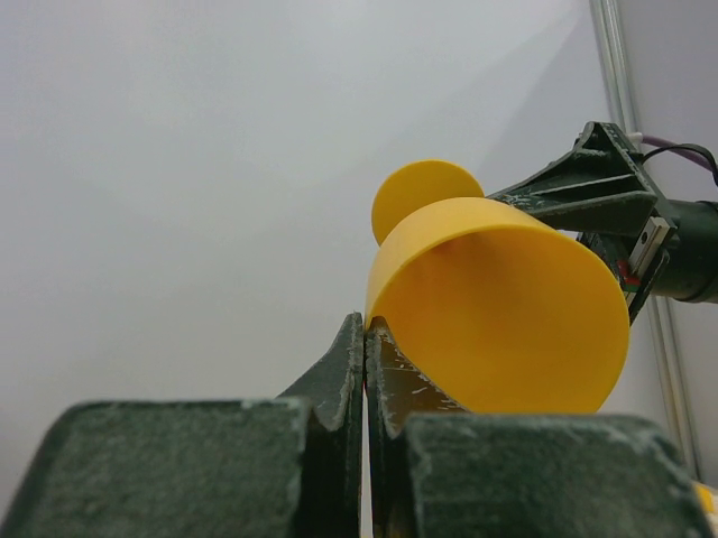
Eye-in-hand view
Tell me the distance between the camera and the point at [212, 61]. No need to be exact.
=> around 58 centimeters
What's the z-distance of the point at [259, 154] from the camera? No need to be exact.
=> around 59 centimeters
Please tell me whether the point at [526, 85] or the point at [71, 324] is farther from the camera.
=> the point at [526, 85]
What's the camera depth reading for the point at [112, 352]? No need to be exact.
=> around 51 centimeters
